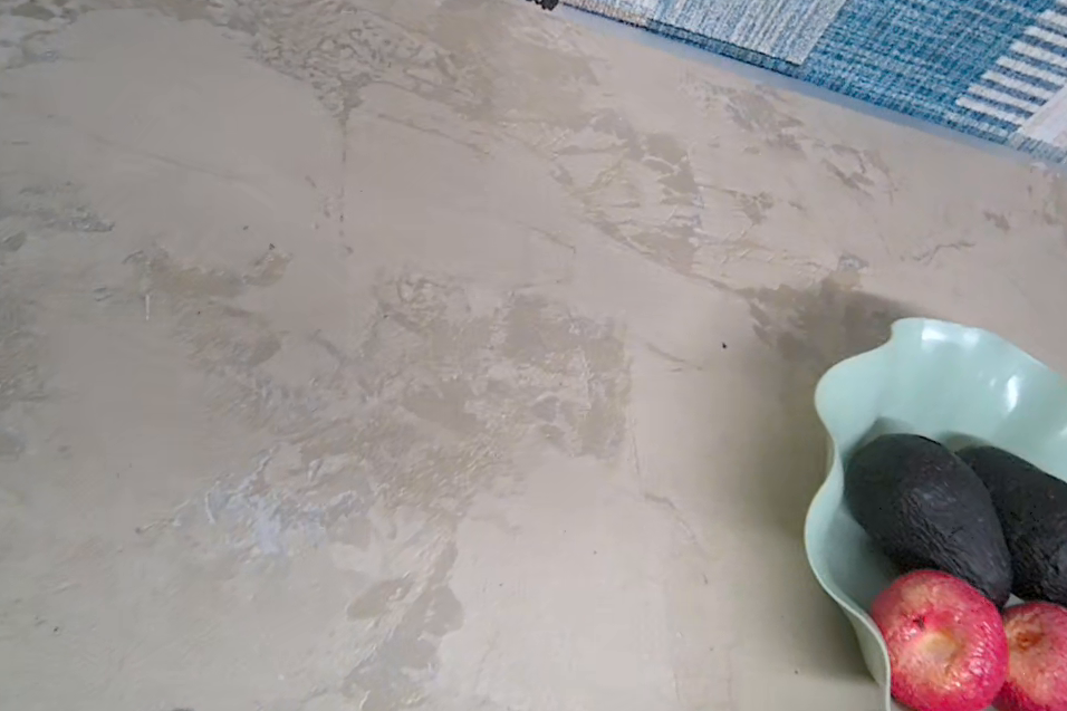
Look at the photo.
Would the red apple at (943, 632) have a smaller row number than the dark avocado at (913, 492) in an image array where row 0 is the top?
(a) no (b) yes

a

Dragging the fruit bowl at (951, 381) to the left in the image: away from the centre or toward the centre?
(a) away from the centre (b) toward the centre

b

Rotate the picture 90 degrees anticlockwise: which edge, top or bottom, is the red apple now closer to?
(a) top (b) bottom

a

